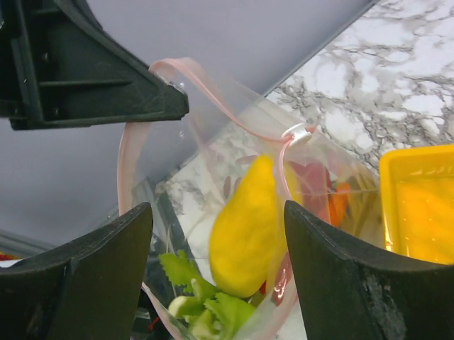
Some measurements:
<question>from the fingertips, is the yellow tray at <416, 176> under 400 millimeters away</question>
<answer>yes</answer>
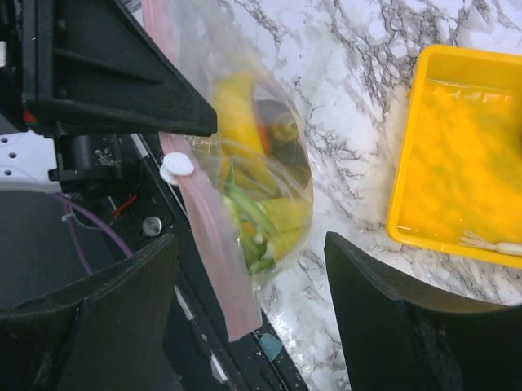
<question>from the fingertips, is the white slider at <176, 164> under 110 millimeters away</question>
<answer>yes</answer>
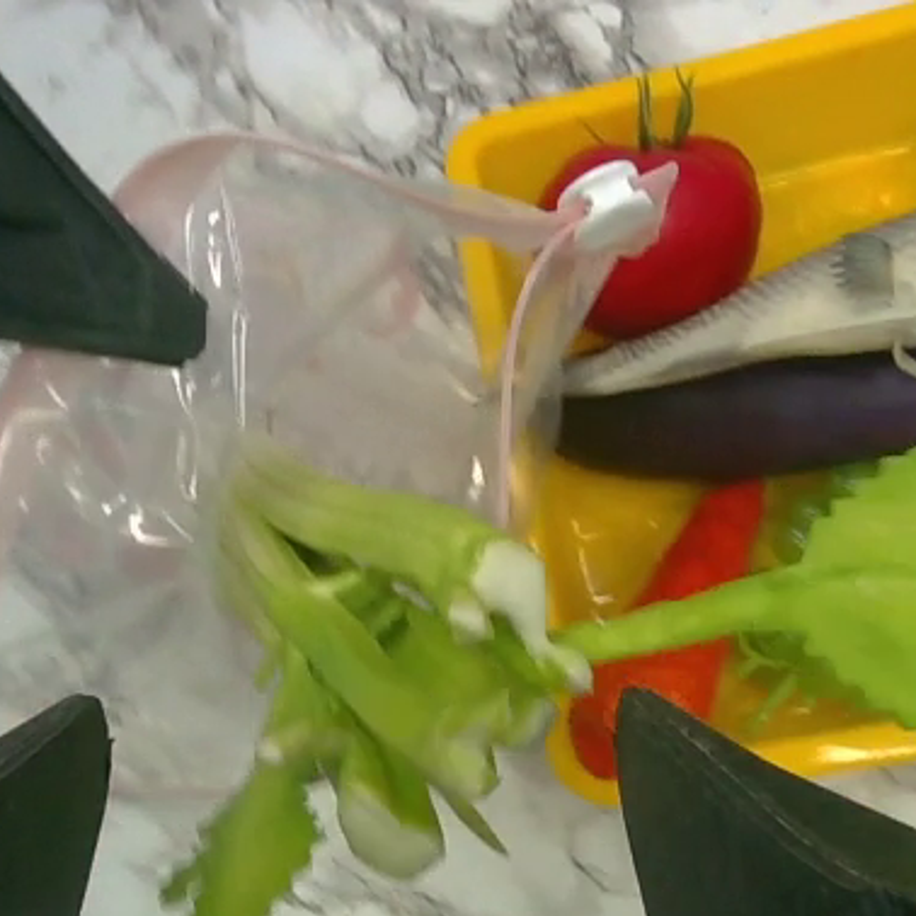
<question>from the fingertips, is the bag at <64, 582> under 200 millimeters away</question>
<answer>no</answer>
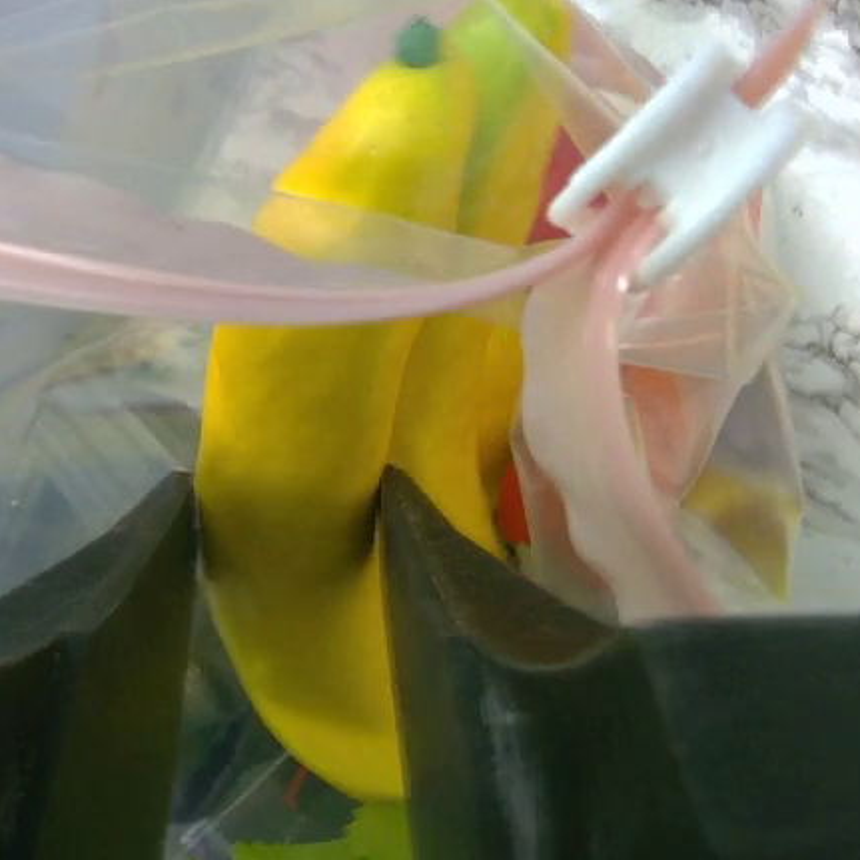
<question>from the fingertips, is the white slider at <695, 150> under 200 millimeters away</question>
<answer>yes</answer>
